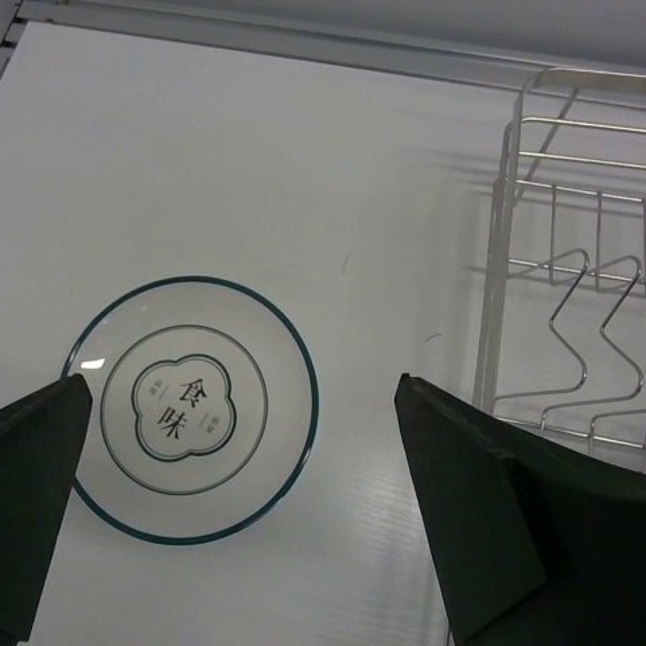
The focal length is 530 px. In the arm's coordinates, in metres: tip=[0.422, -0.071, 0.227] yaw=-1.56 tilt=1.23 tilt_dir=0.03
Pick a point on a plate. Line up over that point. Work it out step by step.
Plate: pixel (197, 369)
Where the gripper would land: (270, 464)
Error right in the image ≈ -0.050 m
Error up in the image ≈ 0.068 m
Image right, in the arm's axes = (cos(yaw), sin(yaw)) = (cos(-1.56), sin(-1.56)) = (0.011, -1.000)
Image up, in the arm's axes = (-sin(yaw), cos(yaw)) = (1.000, 0.011)
Move = error right * image right + error up * image up = -0.050 * (0.011, -1.000) + 0.068 * (1.000, 0.011) = (0.067, 0.051) m
New position = tip + move = (0.422, -0.071) + (0.067, 0.051) = (0.489, -0.020) m
Distance to move = sqrt(0.067^2 + 0.051^2) = 0.084 m
Lined up already (within 0.02 m)? 0.084 >= 0.02, so no
